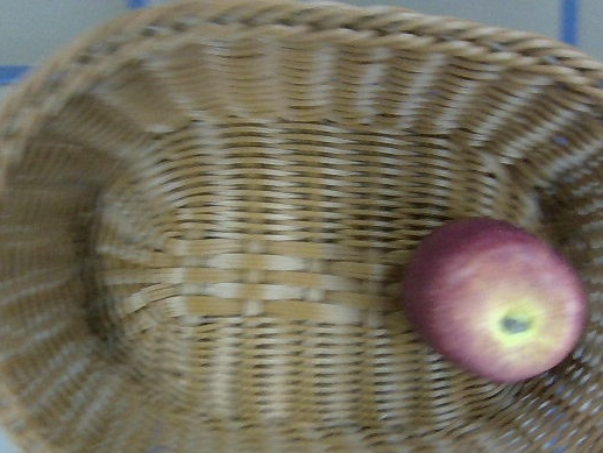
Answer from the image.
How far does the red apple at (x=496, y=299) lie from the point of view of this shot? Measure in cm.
approximately 23.6 cm
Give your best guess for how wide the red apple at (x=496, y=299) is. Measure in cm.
approximately 8.1 cm
